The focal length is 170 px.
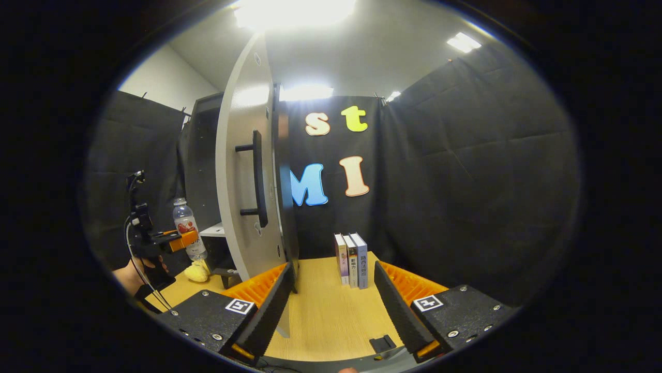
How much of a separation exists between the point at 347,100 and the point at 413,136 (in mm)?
606

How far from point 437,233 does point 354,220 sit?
0.520m

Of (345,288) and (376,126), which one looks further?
(376,126)

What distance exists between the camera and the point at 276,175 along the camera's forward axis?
44.1cm

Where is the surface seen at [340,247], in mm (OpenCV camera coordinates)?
(28, 201, 487)

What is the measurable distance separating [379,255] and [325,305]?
27.30 inches

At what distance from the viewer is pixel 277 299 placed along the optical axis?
3.50 inches

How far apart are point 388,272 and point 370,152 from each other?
3.332 ft

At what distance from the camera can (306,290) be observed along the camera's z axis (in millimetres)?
515

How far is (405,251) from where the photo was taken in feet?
2.710

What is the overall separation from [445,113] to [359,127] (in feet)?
2.015

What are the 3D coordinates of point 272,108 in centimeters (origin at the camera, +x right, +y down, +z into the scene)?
(-18.1, -28.6, 42.9)

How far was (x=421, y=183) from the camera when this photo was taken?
30.09 inches

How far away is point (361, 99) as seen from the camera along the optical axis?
108.0 centimetres

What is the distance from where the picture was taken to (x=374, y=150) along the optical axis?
1.051 m

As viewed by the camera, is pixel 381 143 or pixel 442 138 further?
pixel 381 143

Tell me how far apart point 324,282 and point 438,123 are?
3.117 feet

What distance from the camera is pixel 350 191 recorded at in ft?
3.342

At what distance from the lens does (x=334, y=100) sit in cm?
106.0

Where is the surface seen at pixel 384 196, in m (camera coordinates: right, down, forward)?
(0.344, 0.046, 1.037)
